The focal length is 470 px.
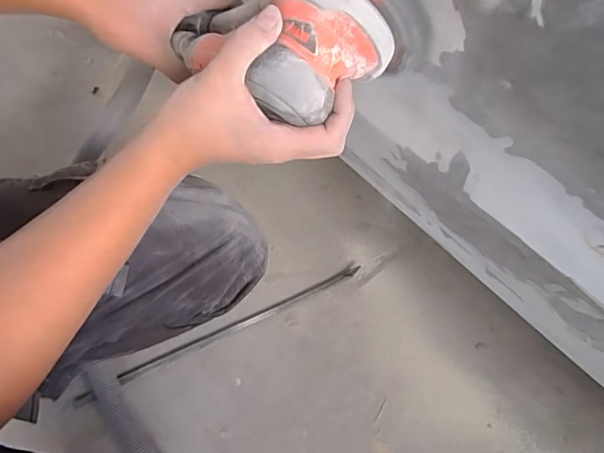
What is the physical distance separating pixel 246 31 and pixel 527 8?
160mm

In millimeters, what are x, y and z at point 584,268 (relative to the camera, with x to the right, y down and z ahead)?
(208, 31, 346)

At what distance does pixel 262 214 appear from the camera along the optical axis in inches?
31.14

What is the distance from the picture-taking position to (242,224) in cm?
55.5

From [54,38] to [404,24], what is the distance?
937mm

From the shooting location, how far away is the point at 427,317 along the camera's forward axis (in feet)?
2.41

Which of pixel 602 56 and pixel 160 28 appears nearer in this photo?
pixel 602 56

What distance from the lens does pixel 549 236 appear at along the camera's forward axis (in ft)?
1.16

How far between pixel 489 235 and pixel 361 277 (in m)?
0.36

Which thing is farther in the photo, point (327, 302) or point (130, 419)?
point (327, 302)

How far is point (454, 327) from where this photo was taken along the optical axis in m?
0.73

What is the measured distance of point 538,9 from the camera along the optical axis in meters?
0.24

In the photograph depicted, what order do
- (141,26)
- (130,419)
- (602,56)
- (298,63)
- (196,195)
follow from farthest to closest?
(130,419)
(196,195)
(141,26)
(298,63)
(602,56)

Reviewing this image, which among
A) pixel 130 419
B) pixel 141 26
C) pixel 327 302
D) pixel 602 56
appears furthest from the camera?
pixel 327 302

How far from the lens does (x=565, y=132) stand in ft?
0.93

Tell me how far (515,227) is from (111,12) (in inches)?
14.59

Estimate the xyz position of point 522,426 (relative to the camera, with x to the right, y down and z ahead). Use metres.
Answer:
(0.311, 0.284, 0.662)

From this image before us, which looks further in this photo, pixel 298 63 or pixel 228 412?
pixel 228 412

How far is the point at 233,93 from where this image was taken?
30.9 cm

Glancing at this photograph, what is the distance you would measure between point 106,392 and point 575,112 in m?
0.66

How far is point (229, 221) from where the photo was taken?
1.802 ft

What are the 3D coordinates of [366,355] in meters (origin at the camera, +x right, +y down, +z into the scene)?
(0.097, 0.195, 0.706)

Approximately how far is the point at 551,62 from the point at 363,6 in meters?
0.12
